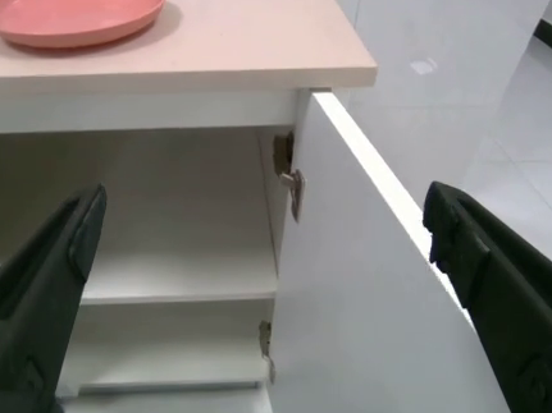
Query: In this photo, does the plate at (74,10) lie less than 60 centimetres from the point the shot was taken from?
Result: yes
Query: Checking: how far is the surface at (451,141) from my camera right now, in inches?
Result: Depth: 47.1 inches.
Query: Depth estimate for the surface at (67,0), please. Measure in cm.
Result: Maybe 41.2 centimetres.
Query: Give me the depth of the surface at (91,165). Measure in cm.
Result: The surface at (91,165) sits about 75.0 centimetres away.
